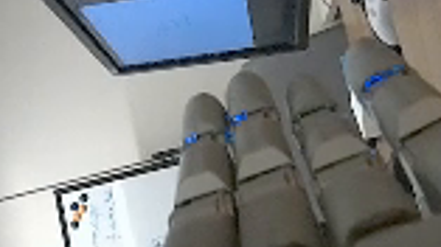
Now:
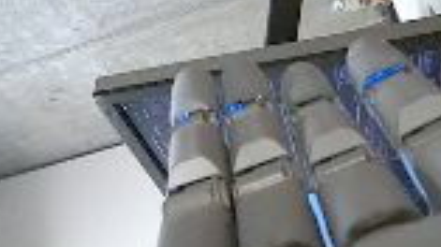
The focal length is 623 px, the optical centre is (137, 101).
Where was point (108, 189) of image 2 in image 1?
[9, 0]
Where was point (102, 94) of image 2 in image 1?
out of view
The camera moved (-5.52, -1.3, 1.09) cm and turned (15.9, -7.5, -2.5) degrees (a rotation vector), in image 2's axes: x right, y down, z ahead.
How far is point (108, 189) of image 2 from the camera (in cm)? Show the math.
Same point in image 1: (9, 0)
Lens distortion: small, but non-square pixels can throw off triangulation
Depth by eye ≈ 248.6 cm
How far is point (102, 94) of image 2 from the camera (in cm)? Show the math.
Same point in image 1: out of view, so can't triangulate
Depth by eye ≈ 66.7 cm
